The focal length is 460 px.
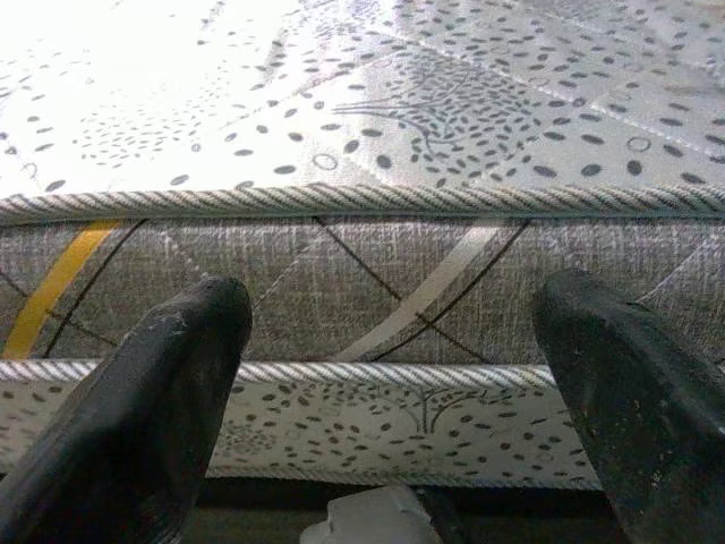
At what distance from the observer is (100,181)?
0.17 metres

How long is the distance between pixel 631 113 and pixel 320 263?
0.15m

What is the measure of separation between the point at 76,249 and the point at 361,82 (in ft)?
0.47

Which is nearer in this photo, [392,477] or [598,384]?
[598,384]

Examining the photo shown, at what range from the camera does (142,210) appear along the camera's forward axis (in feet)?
0.53

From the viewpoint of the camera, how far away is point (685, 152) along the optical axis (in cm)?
17.0

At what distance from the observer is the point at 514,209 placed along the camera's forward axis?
0.503 feet

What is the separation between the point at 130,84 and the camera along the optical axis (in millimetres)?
232

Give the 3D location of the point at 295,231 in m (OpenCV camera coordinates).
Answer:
(-0.024, -0.014, 0.160)

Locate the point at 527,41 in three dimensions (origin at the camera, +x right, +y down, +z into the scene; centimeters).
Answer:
(8.9, -12.7, 25.4)

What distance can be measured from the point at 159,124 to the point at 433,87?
0.12 m

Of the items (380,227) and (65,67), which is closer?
(380,227)

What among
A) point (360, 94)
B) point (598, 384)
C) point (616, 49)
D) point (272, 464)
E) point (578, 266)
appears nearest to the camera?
point (598, 384)

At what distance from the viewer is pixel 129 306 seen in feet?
0.56

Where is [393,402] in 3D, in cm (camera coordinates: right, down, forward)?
(1.3, 6.1, 21.6)

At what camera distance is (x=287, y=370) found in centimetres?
18.1

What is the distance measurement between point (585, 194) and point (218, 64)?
0.20m

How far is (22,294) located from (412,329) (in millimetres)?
146

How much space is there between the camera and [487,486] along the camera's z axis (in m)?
0.29

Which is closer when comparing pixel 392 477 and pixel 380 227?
pixel 380 227

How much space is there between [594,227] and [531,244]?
0.02 m

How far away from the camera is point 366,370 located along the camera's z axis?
178 millimetres

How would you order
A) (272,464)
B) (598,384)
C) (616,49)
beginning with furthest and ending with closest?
(272,464), (616,49), (598,384)
